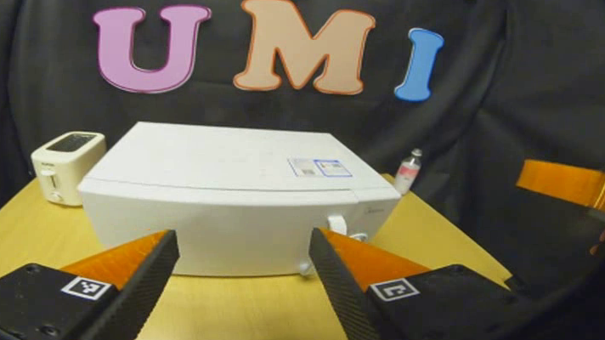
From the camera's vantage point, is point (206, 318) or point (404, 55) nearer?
point (206, 318)

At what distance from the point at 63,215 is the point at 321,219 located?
53.4cm

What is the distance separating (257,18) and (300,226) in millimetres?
516

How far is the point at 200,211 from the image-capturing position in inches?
11.11

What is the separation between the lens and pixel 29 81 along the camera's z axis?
40.5 centimetres

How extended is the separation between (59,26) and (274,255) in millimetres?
799

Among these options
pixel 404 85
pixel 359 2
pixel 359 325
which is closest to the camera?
pixel 359 325

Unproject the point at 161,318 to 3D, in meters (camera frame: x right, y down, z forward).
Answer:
(-0.184, 0.257, 0.302)

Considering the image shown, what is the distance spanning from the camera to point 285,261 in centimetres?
40.5

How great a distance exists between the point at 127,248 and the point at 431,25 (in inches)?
33.41

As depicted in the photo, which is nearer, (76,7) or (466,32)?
(76,7)

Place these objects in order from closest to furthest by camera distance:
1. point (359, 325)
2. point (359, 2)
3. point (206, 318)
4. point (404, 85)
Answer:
1. point (359, 325)
2. point (206, 318)
3. point (359, 2)
4. point (404, 85)

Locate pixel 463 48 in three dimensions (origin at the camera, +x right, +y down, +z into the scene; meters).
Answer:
(0.525, -0.383, 0.655)

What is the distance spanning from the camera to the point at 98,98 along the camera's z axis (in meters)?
0.530

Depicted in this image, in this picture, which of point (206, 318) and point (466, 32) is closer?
point (206, 318)

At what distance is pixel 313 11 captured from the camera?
54.7 centimetres

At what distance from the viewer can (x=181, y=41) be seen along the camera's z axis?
1.695 feet

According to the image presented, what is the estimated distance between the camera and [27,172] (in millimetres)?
527

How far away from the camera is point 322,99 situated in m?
0.680

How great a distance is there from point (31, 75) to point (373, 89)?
3.153 ft

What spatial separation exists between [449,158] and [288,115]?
27.20 inches

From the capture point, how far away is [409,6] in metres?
0.578

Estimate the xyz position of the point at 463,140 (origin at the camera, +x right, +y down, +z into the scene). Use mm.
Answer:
(627, -98, 909)
